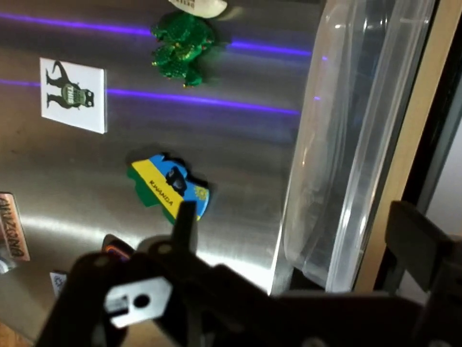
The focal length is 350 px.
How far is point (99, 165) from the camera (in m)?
0.31
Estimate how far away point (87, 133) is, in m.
0.30
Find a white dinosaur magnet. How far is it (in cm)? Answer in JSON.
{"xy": [73, 94], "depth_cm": 29.7}
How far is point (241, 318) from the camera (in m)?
0.08
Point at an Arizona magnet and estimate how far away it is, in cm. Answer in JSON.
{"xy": [12, 226], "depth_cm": 40.3}
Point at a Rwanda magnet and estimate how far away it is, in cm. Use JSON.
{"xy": [170, 185], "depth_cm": 27.1}
